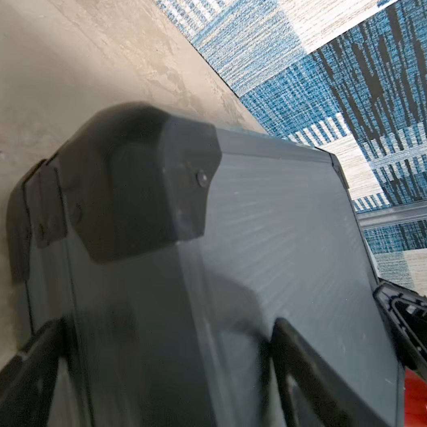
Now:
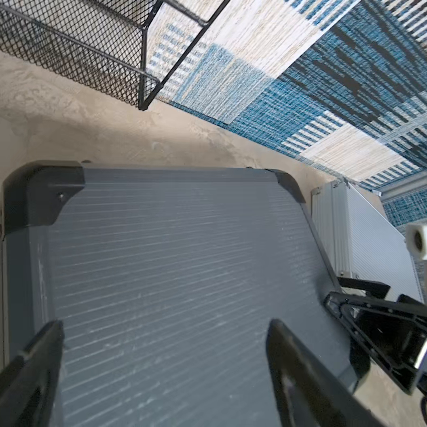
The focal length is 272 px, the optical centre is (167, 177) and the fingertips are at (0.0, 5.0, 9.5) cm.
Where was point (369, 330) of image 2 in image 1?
[417, 328]
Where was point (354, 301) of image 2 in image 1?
[407, 297]
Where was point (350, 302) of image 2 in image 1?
[403, 297]
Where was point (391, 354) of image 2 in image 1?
out of view
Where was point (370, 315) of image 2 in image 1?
[423, 314]
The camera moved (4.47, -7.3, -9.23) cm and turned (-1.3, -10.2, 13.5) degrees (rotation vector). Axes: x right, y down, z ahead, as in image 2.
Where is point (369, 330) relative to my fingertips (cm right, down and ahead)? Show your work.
Match in image 1: (417, 328)
Lens distortion: small
Corrected for the turn = (417, 328) rotated by (1.3, 10.2, -13.5) degrees = (559, 271)
Parallax in x = 559 - 369 = 190 px
Pixels from centre = 559 - 167 = 392 px
Depth = (focal length · move right - pixels from centre · move ahead) / parallax = (272 · 4.47 - 392 · (-9.23)) / 190 = (1215.84 - (-3618.16)) / 190 = 4834 / 190 = 25.4 cm
Right of the camera ≈ 18.9 cm
Down from the camera ≈ 13.3 cm
From the fingertips = (right, down, depth) - fingertips = (18.9, 13.3, 25.4) - (0.0, 5.0, 9.5) = (18.9, 8.3, 15.9) cm
Between the fingers? no
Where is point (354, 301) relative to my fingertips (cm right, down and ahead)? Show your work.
Match in image 1: (407, 297)
Lens distortion: small
Corrected for the turn = (407, 297) rotated by (1.3, 10.2, -13.5) degrees = (535, 237)
Parallax in x = 535 - 354 = 181 px
Pixels from centre = 535 - 167 = 368 px
Depth = (focal length · move right - pixels from centre · move ahead) / parallax = (272 · 4.47 - 368 · (-9.23)) / 181 = (1215.84 - (-3396.64)) / 181 = 4612.48 / 181 = 25.5 cm
Right of the camera ≈ 17.6 cm
Down from the camera ≈ 10.9 cm
From the fingertips = (right, down, depth) - fingertips = (17.6, 10.9, 25.5) - (0.0, 5.0, 9.5) = (17.6, 5.9, 16.0) cm
Between the fingers? no
